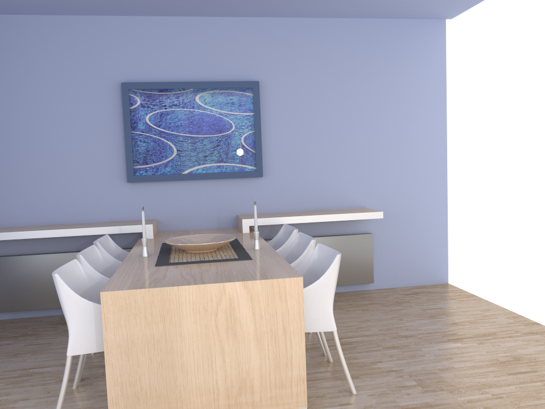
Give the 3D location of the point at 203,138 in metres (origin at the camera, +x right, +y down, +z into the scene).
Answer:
(-0.64, -0.61, 4.70)

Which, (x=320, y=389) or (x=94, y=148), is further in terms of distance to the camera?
(x=94, y=148)

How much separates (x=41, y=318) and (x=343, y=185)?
309cm

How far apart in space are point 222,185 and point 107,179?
1055mm

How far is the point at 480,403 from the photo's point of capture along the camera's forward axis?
2649mm

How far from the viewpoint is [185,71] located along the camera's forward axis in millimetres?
4704

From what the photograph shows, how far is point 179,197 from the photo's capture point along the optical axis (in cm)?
477

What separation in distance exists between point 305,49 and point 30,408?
12.2 feet

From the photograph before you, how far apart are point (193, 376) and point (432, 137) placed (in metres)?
3.64

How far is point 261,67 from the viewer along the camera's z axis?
4811 mm

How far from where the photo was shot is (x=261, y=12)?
15.2 feet

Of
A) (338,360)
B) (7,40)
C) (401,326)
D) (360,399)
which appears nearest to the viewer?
(360,399)

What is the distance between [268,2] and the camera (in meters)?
4.36

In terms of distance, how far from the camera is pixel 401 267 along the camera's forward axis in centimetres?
518

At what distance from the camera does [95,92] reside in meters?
4.59

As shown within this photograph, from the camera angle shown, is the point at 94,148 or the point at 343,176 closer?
the point at 94,148

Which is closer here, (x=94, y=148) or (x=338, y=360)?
(x=338, y=360)

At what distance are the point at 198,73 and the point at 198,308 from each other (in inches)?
111

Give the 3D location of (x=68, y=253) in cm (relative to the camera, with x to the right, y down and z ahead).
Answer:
(-184, 45, 457)

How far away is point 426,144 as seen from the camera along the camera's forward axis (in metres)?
5.13

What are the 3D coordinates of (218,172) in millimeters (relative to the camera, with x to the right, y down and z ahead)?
(-510, -304, 4744)

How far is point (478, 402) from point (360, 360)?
82 centimetres

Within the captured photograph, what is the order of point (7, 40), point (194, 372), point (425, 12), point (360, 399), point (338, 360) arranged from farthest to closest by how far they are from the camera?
point (425, 12)
point (7, 40)
point (338, 360)
point (360, 399)
point (194, 372)
